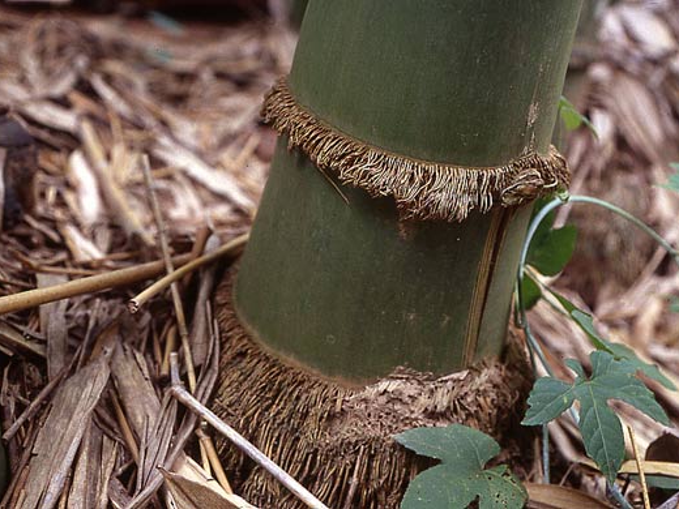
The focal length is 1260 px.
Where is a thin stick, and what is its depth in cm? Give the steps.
Position in the image: (170, 269)
Endpoints: (144, 154), (193, 389)
Span in pixels = sqrt((193 - 144)^2 + (389 - 154)^2) = 240 px
True span ≈ 16.7 cm
Distance from the camera = focal length * true span / span in pixels = 1260 * 16.7 / 240 = 87.7 cm
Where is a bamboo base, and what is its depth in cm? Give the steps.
Position in the image: (349, 419)
Endpoints: (221, 416), (521, 411)
Span in pixels = sqrt((521 - 221)^2 + (416 - 411)^2) = 300 px
True span ≈ 19.2 cm
Distance from the camera = focal length * true span / span in pixels = 1260 * 19.2 / 300 = 80.6 cm
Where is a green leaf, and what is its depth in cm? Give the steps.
Position in the image: (596, 406)
Endpoints: (532, 392), (667, 422)
Span in pixels = sqrt((667 - 532)^2 + (422 - 392)^2) = 138 px
True span ≈ 8.4 cm
Distance from the camera = focal length * true span / span in pixels = 1260 * 8.4 / 138 = 76.7 cm
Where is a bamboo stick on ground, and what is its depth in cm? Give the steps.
Position in the image: (187, 270)
Endpoints: (128, 306), (248, 235)
Span in pixels = sqrt((248 - 128)^2 + (306 - 235)^2) = 139 px
True span ≈ 9.7 cm
Distance from the camera = focal length * true span / span in pixels = 1260 * 9.7 / 139 = 87.9 cm
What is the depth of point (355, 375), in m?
0.803
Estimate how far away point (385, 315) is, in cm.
78.5
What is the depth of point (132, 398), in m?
0.837
